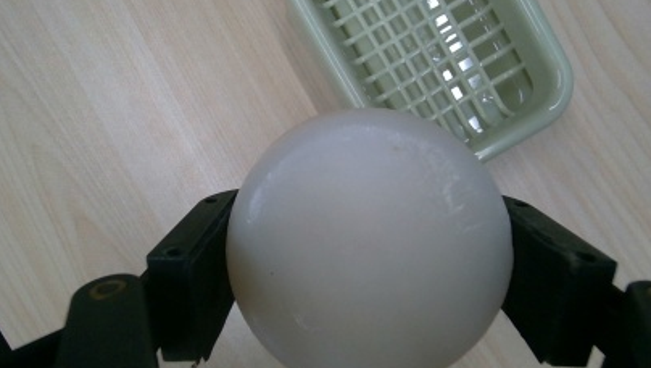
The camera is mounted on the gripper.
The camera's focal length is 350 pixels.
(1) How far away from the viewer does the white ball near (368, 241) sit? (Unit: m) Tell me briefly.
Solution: Looks like 0.069 m.
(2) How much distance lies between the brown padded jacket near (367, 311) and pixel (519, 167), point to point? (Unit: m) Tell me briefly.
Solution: I don't see any brown padded jacket in this image.
